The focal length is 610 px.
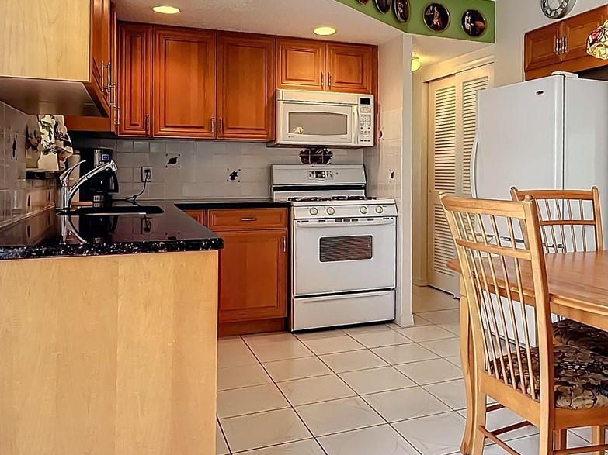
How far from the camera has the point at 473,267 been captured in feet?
6.06

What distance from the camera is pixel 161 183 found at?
4.56 metres

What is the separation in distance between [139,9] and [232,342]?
215 centimetres

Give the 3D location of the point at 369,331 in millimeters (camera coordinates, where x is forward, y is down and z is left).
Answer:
(4188, 722, -464)

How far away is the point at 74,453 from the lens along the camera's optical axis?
5.24 ft

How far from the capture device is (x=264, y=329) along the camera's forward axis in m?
4.30

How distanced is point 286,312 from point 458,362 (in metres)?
1.34

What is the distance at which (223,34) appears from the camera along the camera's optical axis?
4.29 m

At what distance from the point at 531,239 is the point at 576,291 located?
274 mm

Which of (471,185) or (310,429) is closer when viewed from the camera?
(310,429)

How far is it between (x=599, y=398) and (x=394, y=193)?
2900 mm

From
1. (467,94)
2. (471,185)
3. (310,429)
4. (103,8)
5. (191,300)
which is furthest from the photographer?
(467,94)

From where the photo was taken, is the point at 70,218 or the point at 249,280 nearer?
the point at 70,218

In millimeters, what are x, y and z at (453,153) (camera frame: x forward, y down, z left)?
(5075, -627, -1282)

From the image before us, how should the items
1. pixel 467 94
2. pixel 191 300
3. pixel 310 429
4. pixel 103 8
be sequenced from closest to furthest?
pixel 191 300 < pixel 103 8 < pixel 310 429 < pixel 467 94

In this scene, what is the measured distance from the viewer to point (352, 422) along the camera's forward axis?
2.58m

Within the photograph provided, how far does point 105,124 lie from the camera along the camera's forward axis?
3.55m

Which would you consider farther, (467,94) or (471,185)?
(467,94)

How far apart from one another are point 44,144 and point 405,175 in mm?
2329

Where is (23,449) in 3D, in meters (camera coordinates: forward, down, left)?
(1.56, 0.54, 0.67)

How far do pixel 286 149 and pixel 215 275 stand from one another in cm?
319

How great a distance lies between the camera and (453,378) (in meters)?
3.09

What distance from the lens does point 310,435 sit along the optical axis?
8.08 feet
